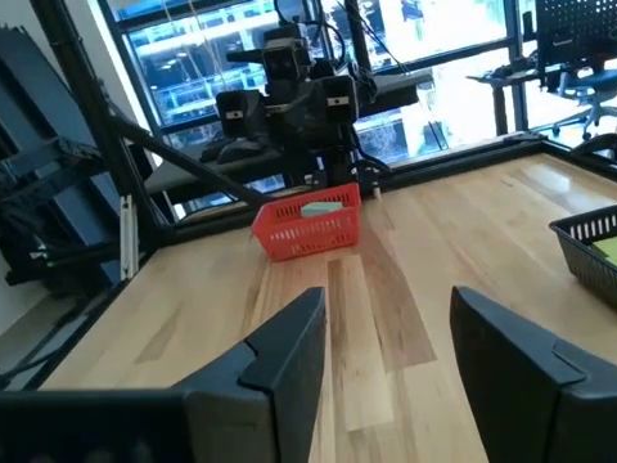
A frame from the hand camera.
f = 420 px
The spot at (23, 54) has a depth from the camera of two hundred sixty-six centimetres.
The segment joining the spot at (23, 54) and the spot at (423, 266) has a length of three hundred four centimetres.
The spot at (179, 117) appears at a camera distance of three hundred sixty centimetres.
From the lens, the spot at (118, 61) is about three hundred thirty centimetres away.
